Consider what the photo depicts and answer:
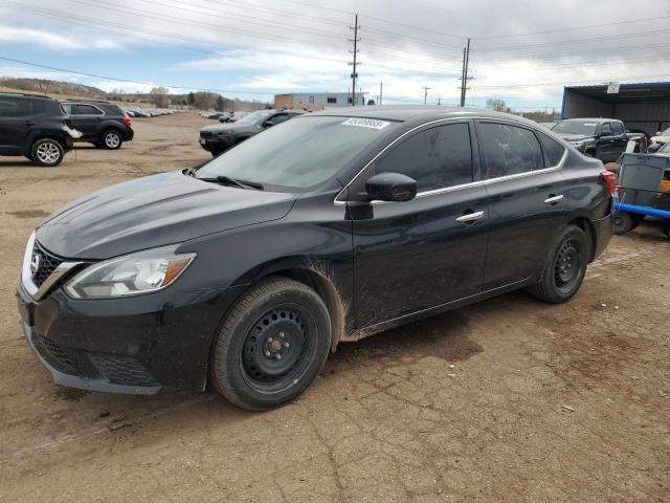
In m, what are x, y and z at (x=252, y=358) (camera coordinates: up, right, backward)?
(-0.58, -0.44, -2.89)

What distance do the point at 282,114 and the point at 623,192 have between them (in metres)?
11.3

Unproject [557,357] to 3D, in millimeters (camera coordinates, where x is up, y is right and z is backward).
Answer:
(-761, 1594, -3830)

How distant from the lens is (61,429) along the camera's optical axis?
280 centimetres

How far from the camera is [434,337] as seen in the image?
4.07 meters

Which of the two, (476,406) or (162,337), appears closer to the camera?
(162,337)

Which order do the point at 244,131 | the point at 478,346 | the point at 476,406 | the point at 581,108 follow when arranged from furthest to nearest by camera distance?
1. the point at 581,108
2. the point at 244,131
3. the point at 478,346
4. the point at 476,406

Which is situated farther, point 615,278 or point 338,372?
point 615,278

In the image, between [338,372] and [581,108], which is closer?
[338,372]

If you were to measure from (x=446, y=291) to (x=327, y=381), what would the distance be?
1052 millimetres

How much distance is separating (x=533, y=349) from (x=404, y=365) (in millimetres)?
1048

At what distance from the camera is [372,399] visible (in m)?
3.18

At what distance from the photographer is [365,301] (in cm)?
329

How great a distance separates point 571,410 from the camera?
3.13m

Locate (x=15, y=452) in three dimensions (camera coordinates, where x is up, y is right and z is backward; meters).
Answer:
(-0.98, -1.56, -2.60)

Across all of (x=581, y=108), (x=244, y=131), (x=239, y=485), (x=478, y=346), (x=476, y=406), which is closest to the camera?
(x=239, y=485)

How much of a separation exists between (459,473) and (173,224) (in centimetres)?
186

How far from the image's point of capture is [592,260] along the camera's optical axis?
5.07m

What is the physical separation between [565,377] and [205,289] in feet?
7.98

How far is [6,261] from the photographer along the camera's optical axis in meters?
5.64

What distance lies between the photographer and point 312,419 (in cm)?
296

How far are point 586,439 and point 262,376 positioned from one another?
1.78 m

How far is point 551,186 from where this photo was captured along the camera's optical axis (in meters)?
4.41
